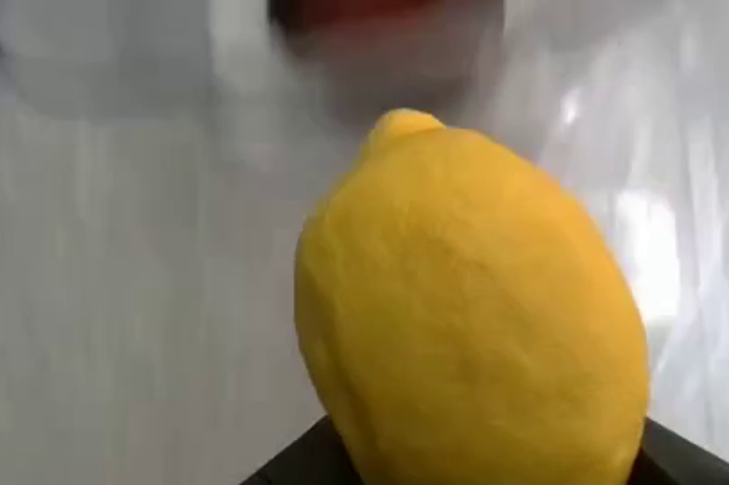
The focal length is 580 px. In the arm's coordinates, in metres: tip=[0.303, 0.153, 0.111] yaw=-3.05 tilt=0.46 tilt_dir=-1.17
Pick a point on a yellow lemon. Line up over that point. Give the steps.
Yellow lemon: pixel (471, 340)
Spot straight below the gripper: (475, 422)
Gap right in the picture ≈ 0.001 m
Gap up in the picture ≈ 0.014 m
Picture right, in the arm's axes = (cos(yaw), sin(yaw)) = (cos(-3.05), sin(-3.05)) = (-0.996, -0.091)
Picture up, in the arm's axes = (-sin(yaw), cos(yaw)) = (0.091, -0.996)
Move = gap right × picture right + gap up × picture up = 0.001 × (-0.996, -0.091) + 0.014 × (0.091, -0.996) = (0.000, -0.014) m
Target = tip + move = (0.303, 0.153) + (0.000, -0.014) = (0.303, 0.139) m
Length of the move = √(0.000² + (-0.014)²) = 0.014 m
Lined up to begin with (within 0.02 m)? 0.014 < 0.02, so yes
